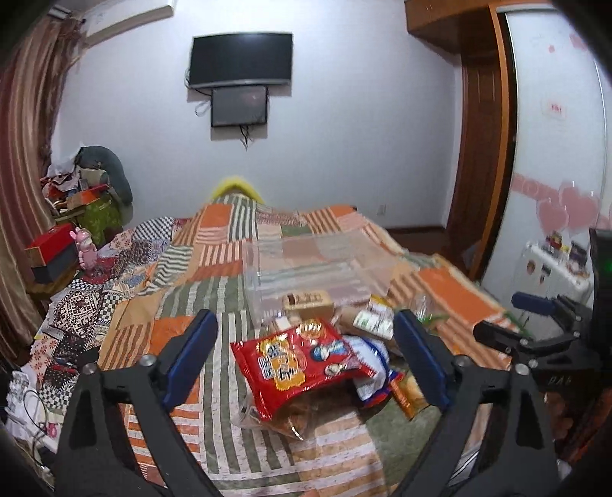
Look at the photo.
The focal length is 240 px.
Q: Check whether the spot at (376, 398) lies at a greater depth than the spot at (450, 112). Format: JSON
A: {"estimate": false}
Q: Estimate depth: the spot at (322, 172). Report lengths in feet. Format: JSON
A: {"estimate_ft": 5.8}
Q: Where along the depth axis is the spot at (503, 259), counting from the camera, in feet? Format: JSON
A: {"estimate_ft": 3.4}
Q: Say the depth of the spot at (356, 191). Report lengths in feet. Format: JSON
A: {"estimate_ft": 6.3}
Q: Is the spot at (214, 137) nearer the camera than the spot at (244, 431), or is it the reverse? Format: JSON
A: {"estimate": "spot at (244, 431)"}
